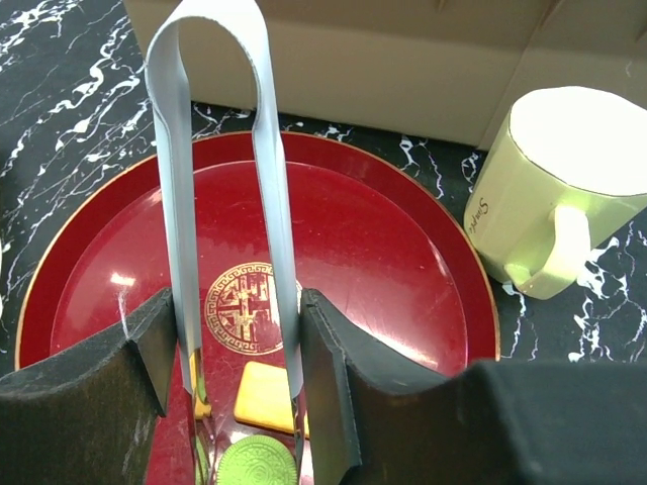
Operator: Pulling the cream-yellow mug toward the side edge of the photo it's closest to: left or right?
A: left
B: right
Robot: B
Operator: Of two statements, 'the cream-yellow mug is left of the centre' and 'the cream-yellow mug is right of the centre', which is false, the first or the second?
A: the first
B: the second
Robot: A
